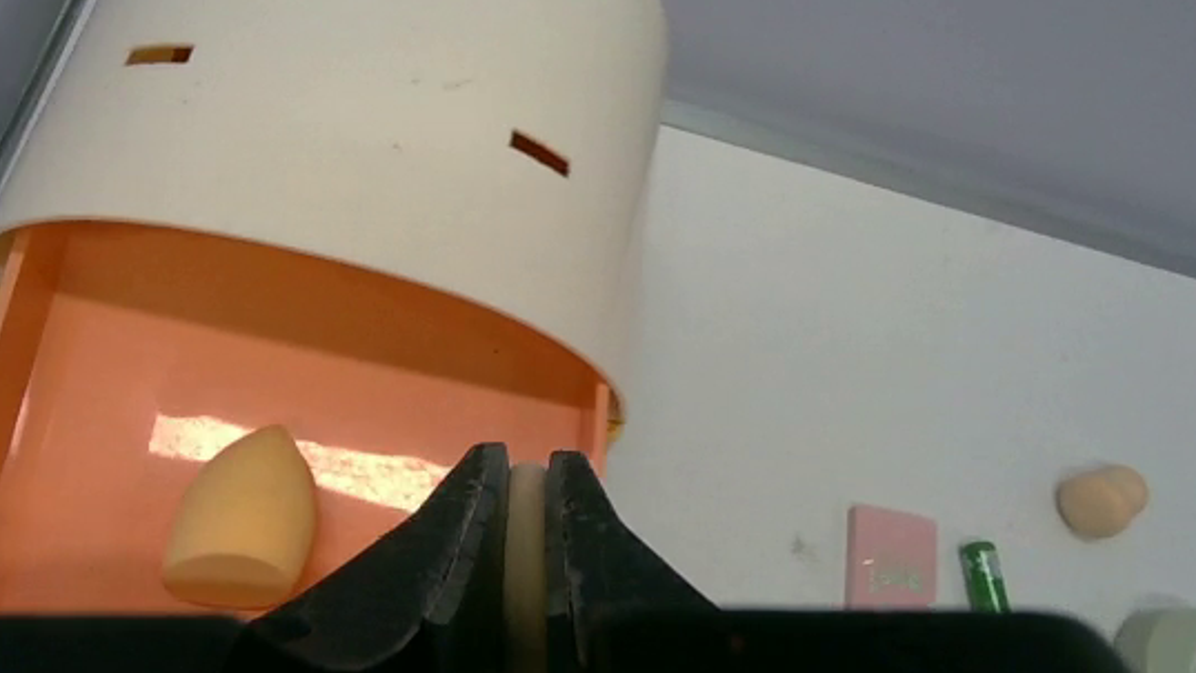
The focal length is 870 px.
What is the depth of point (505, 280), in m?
0.245
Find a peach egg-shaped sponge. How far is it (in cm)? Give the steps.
Position in the image: (243, 531)
Edge pixels: (184, 497), (313, 540)
Apparent span = sqrt((313 - 184)^2 + (540 - 497)^2) = 136 px
Real span: about 3.8 cm
Depth = focal length * real span / apparent span = 870 * 3.8 / 136 = 24.3 cm
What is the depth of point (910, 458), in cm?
52.8
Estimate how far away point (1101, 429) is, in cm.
56.4
